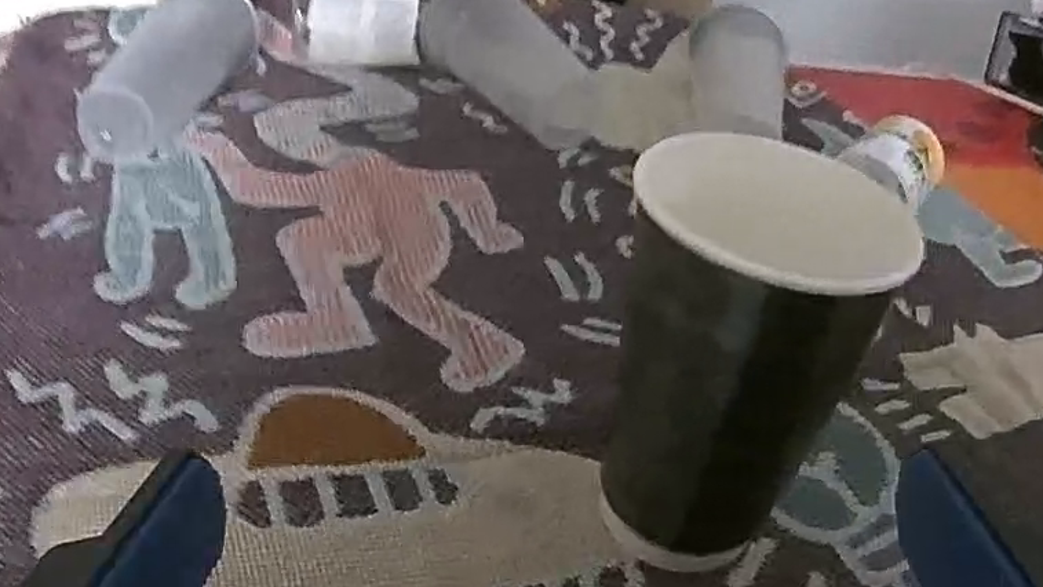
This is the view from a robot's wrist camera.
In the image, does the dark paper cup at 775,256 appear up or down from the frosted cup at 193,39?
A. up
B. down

B.

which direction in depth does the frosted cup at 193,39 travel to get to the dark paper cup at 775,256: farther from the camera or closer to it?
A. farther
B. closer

B.

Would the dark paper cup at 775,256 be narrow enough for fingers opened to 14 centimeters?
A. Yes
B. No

A.

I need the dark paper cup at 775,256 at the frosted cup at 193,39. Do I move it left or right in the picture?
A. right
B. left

B.

